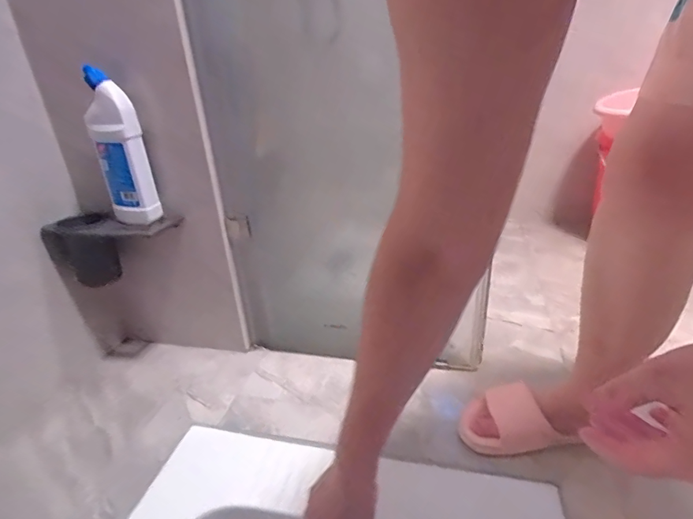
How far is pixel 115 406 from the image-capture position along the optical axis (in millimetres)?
773

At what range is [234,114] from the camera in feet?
2.72

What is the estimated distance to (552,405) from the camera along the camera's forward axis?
601 millimetres

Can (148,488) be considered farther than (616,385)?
Yes

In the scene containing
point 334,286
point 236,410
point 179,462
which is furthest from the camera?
point 334,286

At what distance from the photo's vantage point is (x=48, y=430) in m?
0.70

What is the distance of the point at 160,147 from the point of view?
779 millimetres

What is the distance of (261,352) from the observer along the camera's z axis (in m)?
0.89

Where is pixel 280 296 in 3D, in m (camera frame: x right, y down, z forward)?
(-0.152, 0.085, 0.964)

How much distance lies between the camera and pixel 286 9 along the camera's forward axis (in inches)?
40.09

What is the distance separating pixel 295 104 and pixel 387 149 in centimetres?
46.3

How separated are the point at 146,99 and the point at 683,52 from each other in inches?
30.15

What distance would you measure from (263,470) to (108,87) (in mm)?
658

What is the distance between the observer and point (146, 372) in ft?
2.84

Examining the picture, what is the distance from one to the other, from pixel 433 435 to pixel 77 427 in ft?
1.96

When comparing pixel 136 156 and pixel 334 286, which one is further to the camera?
pixel 334 286

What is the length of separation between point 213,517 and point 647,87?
729 mm

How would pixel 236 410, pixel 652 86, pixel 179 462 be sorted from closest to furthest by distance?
pixel 652 86, pixel 179 462, pixel 236 410

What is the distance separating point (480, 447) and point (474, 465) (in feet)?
0.09

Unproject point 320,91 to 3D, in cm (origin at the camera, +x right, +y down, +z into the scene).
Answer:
(-7.5, -47.9, 119.5)

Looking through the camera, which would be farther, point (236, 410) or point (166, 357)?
point (166, 357)

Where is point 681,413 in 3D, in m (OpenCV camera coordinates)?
(0.185, 0.085, 0.232)

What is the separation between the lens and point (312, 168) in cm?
116.1
